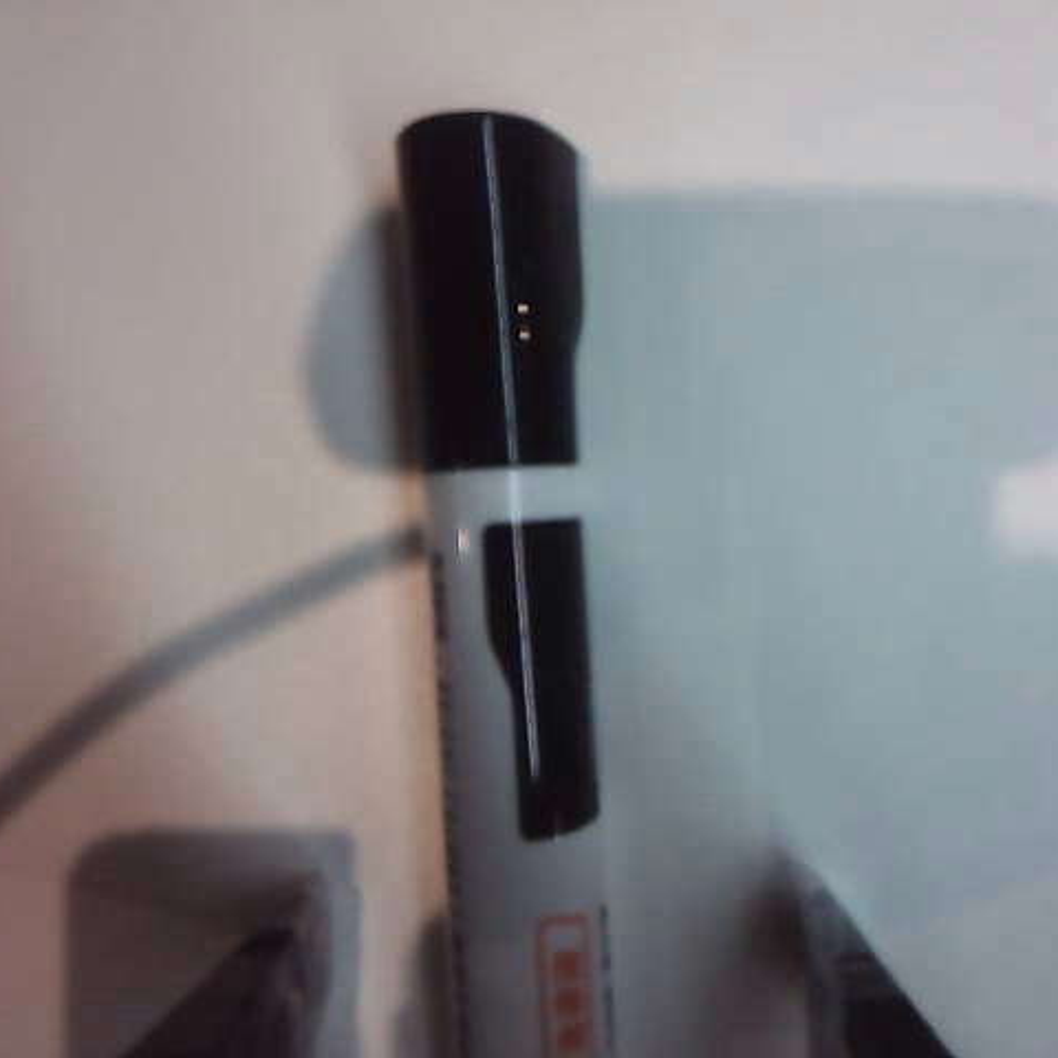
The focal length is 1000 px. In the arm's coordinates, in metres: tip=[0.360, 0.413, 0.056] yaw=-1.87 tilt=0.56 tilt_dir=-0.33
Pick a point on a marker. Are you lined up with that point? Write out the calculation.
Marker: pixel (486, 177)
Where the gripper would land: (564, 915)
Error right in the picture ~ -0.007 m
Error up in the picture ~ 0.066 m
Picture right, in the arm's axes = (cos(yaw), sin(yaw)) = (cos(-1.87), sin(-1.87)) = (-0.295, -0.956)
Picture up, in the arm's axes = (-sin(yaw), cos(yaw)) = (0.956, -0.295)
Move = error right * picture right + error up * picture up = -0.007 * (-0.295, -0.956) + 0.066 * (0.956, -0.295) = (0.065, -0.013) m
Goal = tip + move = (0.360, 0.413) + (0.065, -0.013) = (0.425, 0.400) m
Length of the move = sqrt(0.065**2 + (-0.013)**2) = 0.066 m
Lined up (within 0.02 m)? 0.066 >= 0.02, so no
